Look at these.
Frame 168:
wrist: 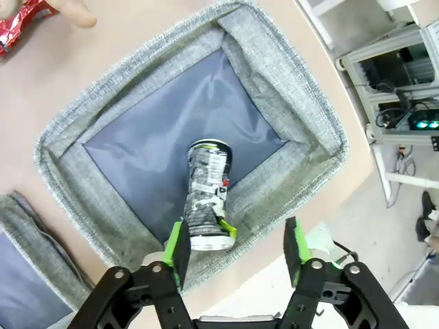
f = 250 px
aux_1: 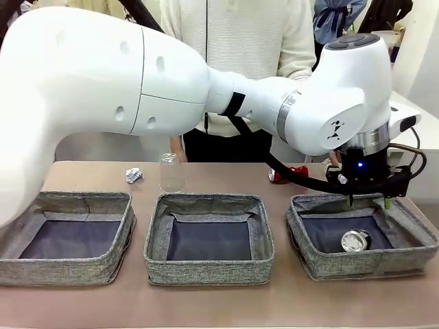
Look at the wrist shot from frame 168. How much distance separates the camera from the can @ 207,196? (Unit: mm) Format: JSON {"estimate_mm": 247}
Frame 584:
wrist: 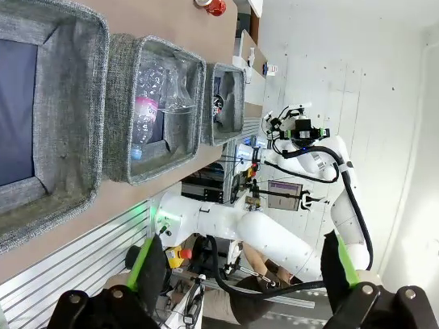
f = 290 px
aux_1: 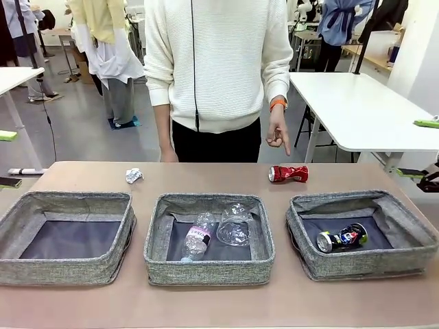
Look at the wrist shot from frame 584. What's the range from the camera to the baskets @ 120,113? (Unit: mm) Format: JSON {"estimate_mm": 380}
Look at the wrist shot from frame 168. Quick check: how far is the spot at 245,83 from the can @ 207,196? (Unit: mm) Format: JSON {"estimate_mm": 150}
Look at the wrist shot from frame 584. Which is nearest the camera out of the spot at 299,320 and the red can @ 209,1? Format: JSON {"estimate": "red can @ 209,1"}
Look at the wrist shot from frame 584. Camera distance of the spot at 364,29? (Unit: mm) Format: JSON {"estimate_mm": 3066}
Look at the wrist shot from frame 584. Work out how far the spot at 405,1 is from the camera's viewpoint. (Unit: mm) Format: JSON {"estimate_mm": 2263}
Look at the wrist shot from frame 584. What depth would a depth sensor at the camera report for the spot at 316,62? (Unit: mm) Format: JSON {"estimate_mm": 3305}
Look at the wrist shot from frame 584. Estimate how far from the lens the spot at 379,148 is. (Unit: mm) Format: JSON {"estimate_mm": 3223}
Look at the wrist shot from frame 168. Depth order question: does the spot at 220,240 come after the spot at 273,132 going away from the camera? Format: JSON {"estimate": false}
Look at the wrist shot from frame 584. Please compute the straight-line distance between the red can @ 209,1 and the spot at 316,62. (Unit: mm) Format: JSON {"estimate_mm": 3030}
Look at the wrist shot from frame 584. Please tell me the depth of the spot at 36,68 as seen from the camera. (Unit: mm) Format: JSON {"estimate_mm": 286}
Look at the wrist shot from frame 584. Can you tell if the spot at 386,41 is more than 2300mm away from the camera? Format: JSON {"estimate": true}
